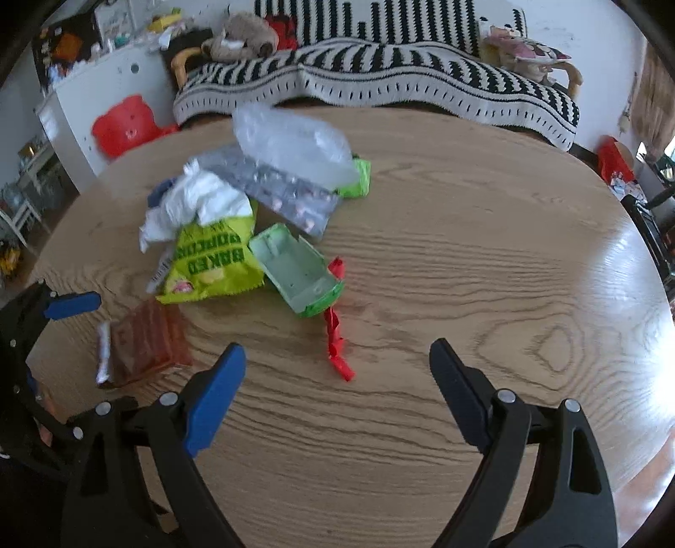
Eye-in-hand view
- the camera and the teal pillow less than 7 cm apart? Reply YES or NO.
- I'd need a view that shows the teal pillow, and this one doesn't.
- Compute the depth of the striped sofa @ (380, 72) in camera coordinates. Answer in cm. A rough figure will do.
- 63 cm
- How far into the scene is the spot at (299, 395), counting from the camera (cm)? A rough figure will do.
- 14 cm
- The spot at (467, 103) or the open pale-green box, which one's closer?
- the open pale-green box
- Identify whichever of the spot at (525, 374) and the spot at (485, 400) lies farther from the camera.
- the spot at (525, 374)
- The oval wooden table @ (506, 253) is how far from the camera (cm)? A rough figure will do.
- 19 cm
